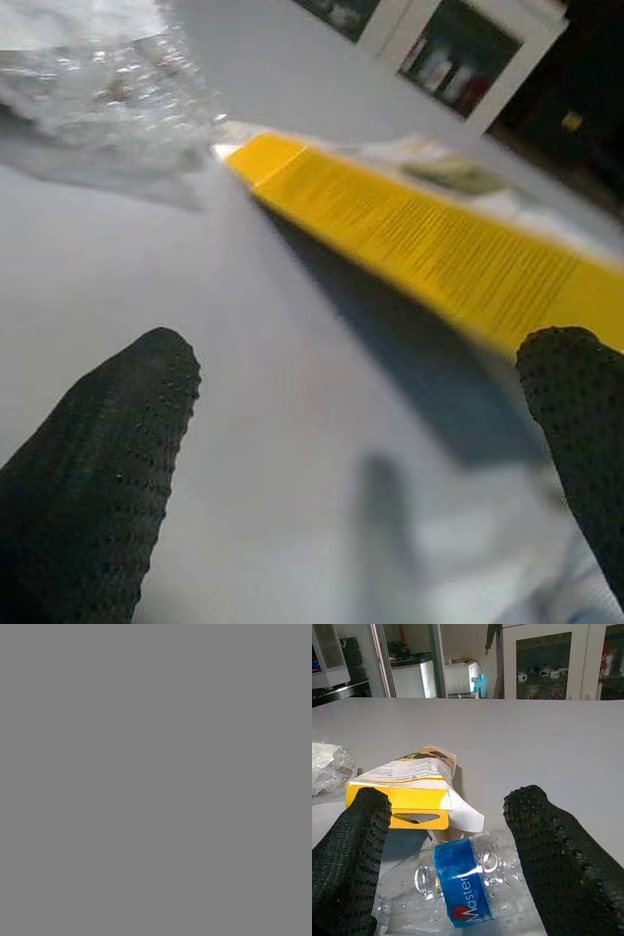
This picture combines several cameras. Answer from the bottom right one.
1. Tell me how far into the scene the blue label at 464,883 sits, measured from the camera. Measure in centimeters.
approx. 14.5 centimeters
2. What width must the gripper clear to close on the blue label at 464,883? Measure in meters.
approx. 0.023 meters
